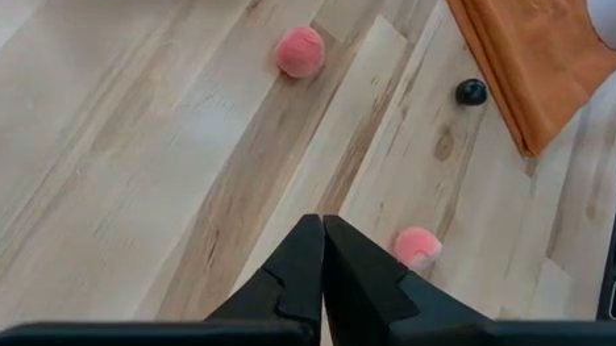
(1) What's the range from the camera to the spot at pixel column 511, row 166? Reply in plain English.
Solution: The distance between the lens and the spot at pixel column 511, row 166 is 16.0 in.
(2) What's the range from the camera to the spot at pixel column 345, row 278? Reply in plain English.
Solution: The distance between the lens and the spot at pixel column 345, row 278 is 3.1 in.
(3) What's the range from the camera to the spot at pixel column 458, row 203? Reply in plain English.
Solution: The distance between the lens and the spot at pixel column 458, row 203 is 14.4 in.
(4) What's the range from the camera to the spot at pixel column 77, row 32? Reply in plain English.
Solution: The distance between the lens and the spot at pixel column 77, row 32 is 9.2 in.
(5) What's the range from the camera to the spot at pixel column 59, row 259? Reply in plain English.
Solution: The distance between the lens and the spot at pixel column 59, row 259 is 8.6 in.
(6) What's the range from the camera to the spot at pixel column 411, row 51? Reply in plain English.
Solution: The distance between the lens and the spot at pixel column 411, row 51 is 14.2 in.
